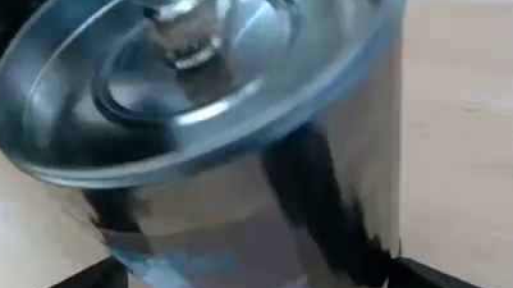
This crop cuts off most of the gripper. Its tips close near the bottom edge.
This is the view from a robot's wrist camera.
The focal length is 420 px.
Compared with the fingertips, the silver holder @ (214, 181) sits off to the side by twelve millimetres left.
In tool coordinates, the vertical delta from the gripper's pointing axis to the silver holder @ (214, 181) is thirty-nine millimetres up.
